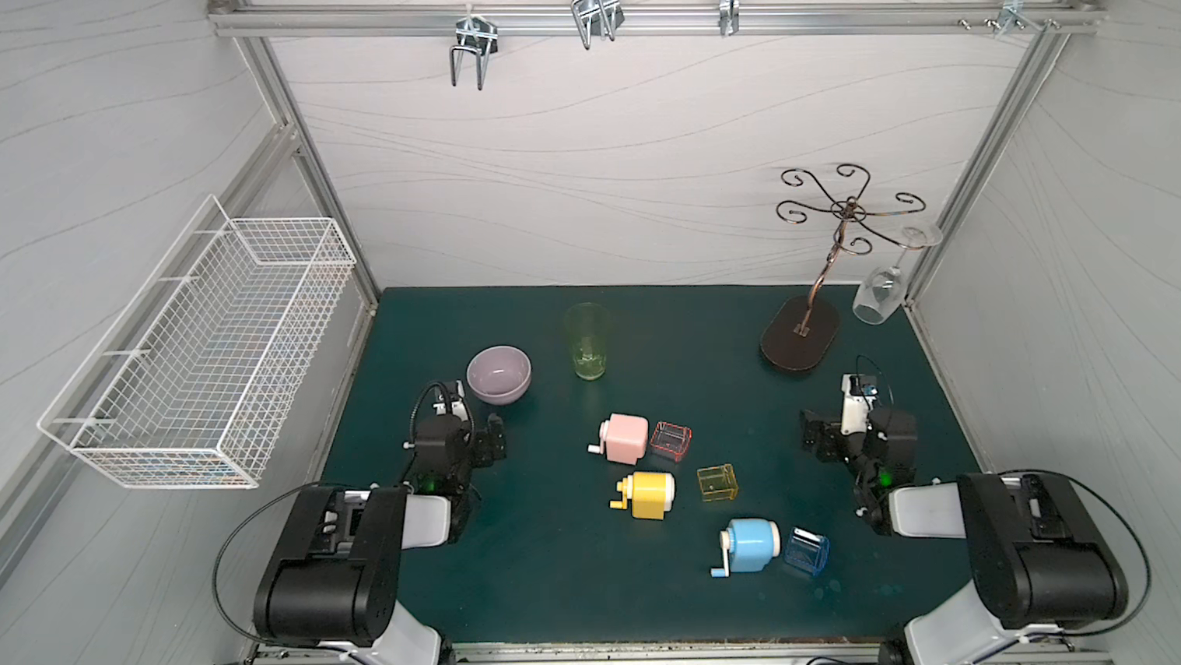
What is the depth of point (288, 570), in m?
0.467
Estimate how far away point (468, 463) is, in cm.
82.2
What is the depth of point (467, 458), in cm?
83.0
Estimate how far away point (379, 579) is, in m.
0.459
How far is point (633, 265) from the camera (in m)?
1.255
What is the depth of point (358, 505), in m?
0.532
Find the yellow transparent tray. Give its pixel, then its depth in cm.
(722, 480), 96.6 cm
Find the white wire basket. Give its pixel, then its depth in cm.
(234, 321), 75.6 cm
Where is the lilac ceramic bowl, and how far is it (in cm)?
(500, 374), 104.7 cm
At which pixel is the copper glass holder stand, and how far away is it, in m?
(804, 330), 1.144 m
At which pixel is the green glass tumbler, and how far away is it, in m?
(589, 341), 1.015 m
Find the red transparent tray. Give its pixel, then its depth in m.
(673, 445), 0.995 m
